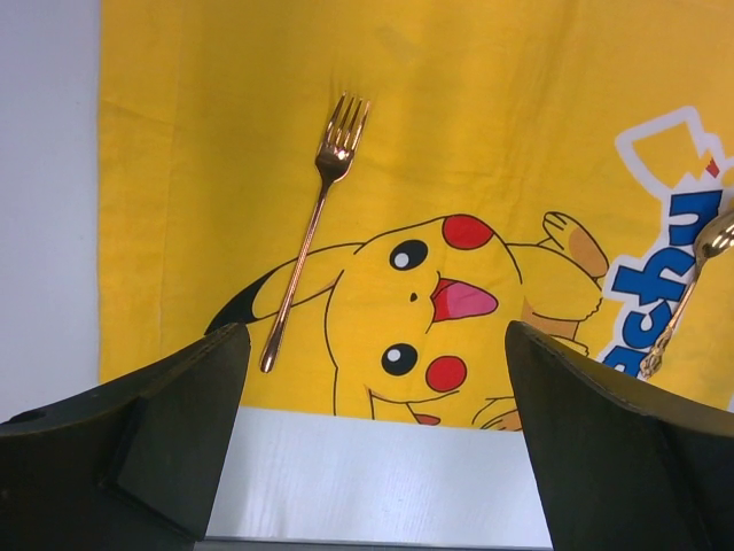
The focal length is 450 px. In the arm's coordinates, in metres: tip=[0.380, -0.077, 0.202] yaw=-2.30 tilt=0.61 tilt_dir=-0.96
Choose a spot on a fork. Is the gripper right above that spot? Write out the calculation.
Fork: at (340, 140)
Where the gripper would land: (339, 234)
Gap right in the picture ≈ 0.002 m
Gap up in the picture ≈ 0.064 m
Picture right, in the arm's axes = (cos(yaw), sin(yaw)) = (cos(-2.30), sin(-2.30)) = (-0.666, -0.746)
Picture up, in the arm's axes = (-sin(yaw), cos(yaw)) = (0.746, -0.666)
Move = gap right * picture right + gap up * picture up = 0.002 * (-0.666, -0.746) + 0.064 * (0.746, -0.666) = (0.046, -0.044) m
Goal = tip + move = (0.380, -0.077) + (0.046, -0.044) = (0.426, -0.121) m
Distance to move = sqrt(0.046^2 + (-0.044)^2) = 0.064 m
Lined up (within 0.02 m)? 0.064 >= 0.02, so no
